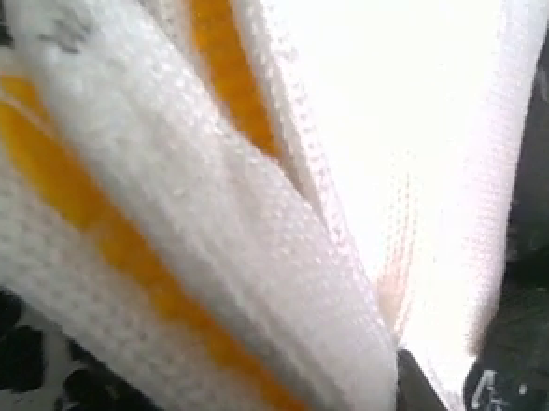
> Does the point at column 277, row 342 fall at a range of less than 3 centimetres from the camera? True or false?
False
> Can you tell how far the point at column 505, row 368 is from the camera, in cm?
17.1 centimetres or so.
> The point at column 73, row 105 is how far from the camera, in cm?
The depth is 7.4 centimetres.
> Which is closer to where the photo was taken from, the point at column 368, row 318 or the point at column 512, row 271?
It's the point at column 368, row 318.
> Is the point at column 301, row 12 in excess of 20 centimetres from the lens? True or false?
False
